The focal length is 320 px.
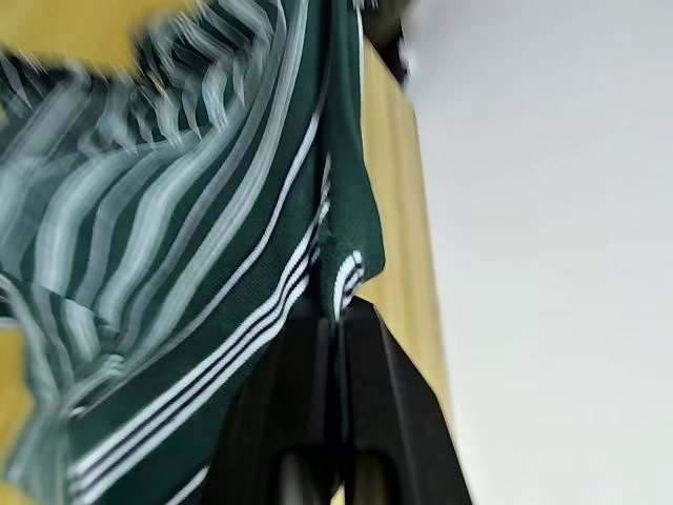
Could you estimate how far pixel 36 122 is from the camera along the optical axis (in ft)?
0.840

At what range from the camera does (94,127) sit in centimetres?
27.6

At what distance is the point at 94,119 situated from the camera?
279 mm

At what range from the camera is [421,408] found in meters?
0.061

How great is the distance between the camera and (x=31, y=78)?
0.257 metres

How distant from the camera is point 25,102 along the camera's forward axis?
0.834ft

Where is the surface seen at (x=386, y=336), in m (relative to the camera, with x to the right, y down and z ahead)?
(0.011, 0.015, 0.073)

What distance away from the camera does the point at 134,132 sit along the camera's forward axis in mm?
286

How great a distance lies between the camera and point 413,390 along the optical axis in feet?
0.206

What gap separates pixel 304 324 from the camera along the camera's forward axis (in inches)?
2.96

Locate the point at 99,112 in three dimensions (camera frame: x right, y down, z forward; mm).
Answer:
(-211, -142, 282)

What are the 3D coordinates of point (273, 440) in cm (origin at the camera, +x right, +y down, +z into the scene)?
(-1.1, 3.0, 5.7)
